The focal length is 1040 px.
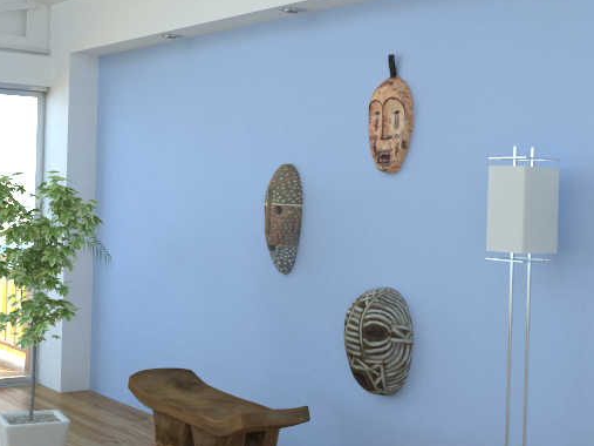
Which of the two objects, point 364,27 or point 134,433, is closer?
point 364,27

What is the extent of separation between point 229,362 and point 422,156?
6.00 ft

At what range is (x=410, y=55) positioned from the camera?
4362 millimetres

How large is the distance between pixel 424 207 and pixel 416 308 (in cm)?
42

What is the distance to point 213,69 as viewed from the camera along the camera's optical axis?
5.71 metres

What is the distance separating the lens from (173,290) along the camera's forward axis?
19.9 ft

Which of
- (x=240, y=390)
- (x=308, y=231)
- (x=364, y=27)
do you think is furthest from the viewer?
(x=240, y=390)

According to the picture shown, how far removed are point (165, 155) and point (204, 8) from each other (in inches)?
42.4

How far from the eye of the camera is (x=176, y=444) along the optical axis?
447 cm

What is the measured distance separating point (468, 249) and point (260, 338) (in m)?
1.57

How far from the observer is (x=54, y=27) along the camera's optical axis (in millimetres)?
7036

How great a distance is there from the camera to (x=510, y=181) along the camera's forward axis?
3.55 metres

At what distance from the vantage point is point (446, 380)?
4167 millimetres

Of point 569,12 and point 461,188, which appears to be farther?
point 461,188

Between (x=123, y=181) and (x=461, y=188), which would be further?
(x=123, y=181)

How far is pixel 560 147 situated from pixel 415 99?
83cm

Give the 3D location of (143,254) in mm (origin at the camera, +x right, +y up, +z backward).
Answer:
(-926, -187, -6371)

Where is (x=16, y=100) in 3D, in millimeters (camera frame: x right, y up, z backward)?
(-1867, 821, -7066)

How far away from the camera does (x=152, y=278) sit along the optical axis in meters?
6.27

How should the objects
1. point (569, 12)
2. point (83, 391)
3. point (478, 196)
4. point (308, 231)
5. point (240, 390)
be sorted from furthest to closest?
point (83, 391) > point (240, 390) > point (308, 231) > point (478, 196) > point (569, 12)

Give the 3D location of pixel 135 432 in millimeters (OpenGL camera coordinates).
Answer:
(-883, -1146, -5795)

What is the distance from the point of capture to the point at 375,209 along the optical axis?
179 inches

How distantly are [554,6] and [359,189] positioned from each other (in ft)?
4.29
